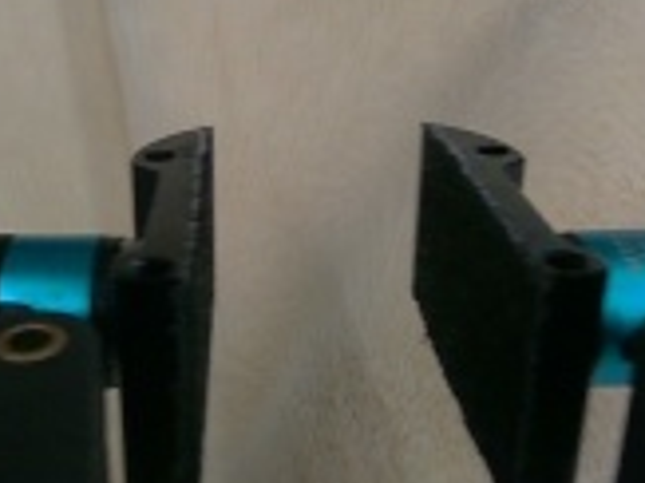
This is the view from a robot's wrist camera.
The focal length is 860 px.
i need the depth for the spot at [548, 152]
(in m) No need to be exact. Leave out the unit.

0.19

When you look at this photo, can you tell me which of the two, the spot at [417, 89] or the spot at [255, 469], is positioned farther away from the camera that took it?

spot at [417, 89]

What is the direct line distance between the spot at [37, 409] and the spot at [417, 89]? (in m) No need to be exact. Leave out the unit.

0.15

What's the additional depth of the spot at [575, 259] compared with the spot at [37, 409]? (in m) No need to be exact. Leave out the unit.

0.02

